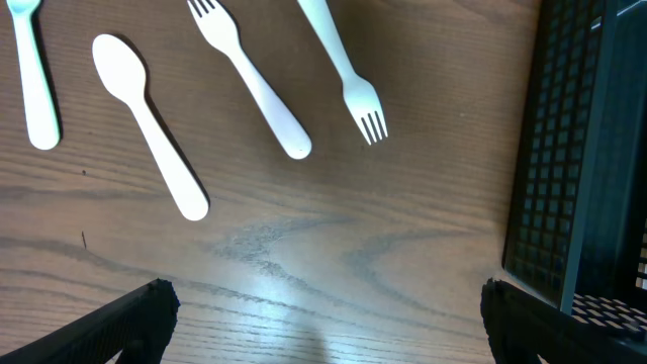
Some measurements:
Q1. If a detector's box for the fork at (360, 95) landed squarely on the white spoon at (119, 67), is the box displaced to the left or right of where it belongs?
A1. left

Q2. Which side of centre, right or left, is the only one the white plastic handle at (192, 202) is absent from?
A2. right

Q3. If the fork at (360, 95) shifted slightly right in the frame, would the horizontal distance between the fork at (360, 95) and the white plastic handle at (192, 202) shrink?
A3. no

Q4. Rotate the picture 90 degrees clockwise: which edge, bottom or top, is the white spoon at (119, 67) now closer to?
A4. top

